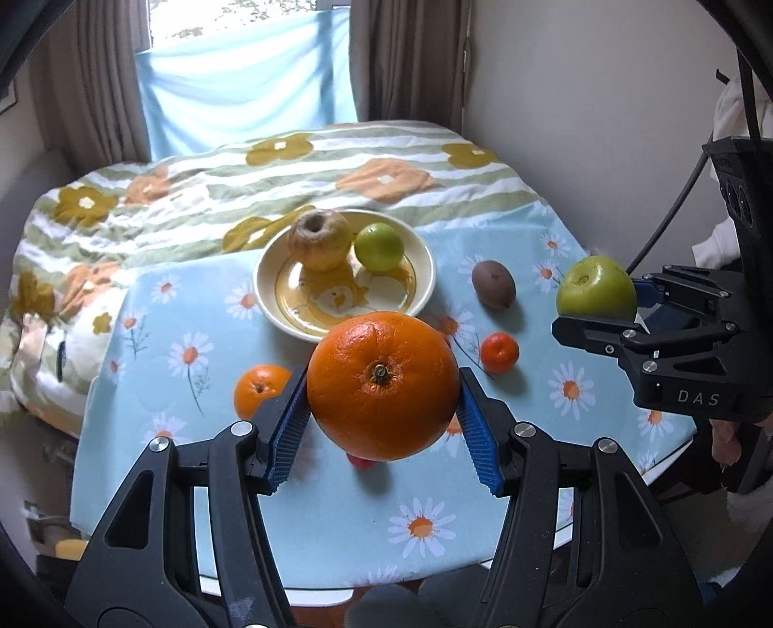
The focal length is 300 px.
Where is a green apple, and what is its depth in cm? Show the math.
Pixel: (379, 247)
Edge pixels: (365, 227), (393, 269)
Size in the image = √((393 − 365)² + (269 − 227)²) = 50 px
True size ≈ 5.4 cm
Distance from the camera = focal length × true size / size in the image = 300 × 5.4 / 50 = 32.4 cm
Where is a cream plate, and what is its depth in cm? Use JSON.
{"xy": [302, 302], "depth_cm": 31.8}
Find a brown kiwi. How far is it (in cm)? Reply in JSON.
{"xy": [492, 280], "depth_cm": 30.9}
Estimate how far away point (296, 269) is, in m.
0.348
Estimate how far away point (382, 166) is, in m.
0.886
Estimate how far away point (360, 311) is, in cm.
31.3
